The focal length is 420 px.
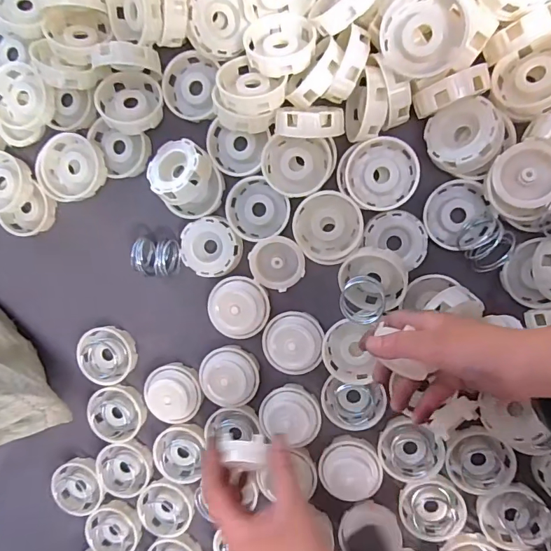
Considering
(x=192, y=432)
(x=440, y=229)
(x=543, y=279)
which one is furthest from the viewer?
(x=192, y=432)

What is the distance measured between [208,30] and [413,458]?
1.445 feet

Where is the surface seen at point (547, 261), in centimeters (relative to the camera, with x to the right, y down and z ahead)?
(23.0, -1.2, 35.0)

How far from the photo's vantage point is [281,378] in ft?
1.447

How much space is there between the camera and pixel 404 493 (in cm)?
41.6

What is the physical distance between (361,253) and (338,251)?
2.8cm

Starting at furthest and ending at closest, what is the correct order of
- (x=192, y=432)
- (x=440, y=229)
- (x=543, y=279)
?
(x=192, y=432), (x=440, y=229), (x=543, y=279)

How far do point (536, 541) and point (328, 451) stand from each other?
0.681 ft

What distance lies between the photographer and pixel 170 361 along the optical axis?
456 millimetres

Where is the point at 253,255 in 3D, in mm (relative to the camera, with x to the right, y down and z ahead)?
(-21, -19, 409)

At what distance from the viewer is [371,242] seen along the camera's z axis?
0.389 m

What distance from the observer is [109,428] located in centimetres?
47.0

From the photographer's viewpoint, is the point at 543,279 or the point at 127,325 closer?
the point at 543,279

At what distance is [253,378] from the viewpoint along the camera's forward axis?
421 millimetres

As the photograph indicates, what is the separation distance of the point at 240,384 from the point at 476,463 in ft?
0.791

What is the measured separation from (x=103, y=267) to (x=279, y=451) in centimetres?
28.1

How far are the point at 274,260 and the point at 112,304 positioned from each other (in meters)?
0.199

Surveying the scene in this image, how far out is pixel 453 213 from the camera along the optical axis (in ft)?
1.254

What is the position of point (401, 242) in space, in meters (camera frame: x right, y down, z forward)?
(0.119, -0.031, 0.396)

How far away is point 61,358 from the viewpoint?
48.7cm

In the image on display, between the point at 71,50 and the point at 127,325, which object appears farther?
the point at 127,325

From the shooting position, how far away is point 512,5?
307mm

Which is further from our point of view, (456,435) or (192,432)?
(192,432)
